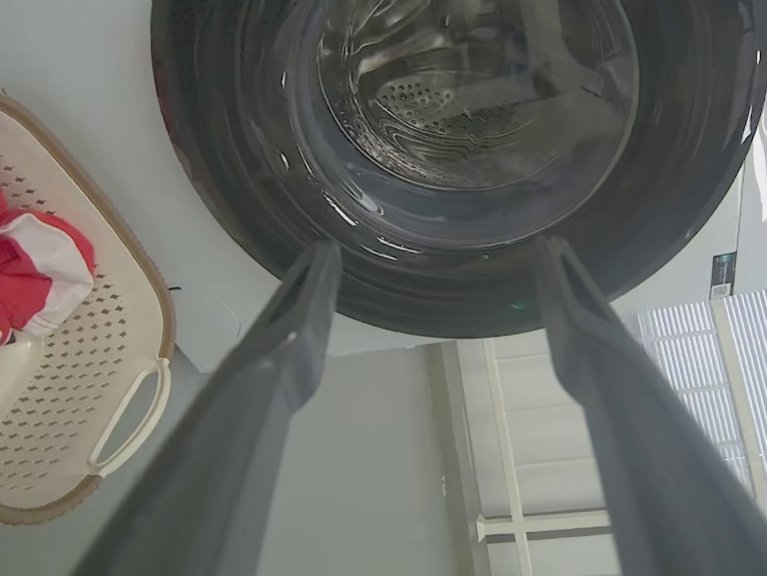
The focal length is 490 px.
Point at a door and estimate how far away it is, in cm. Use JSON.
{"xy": [221, 124], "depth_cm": 42.2}
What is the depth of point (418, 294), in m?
0.52
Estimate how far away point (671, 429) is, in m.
0.06
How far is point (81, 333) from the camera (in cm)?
49.0
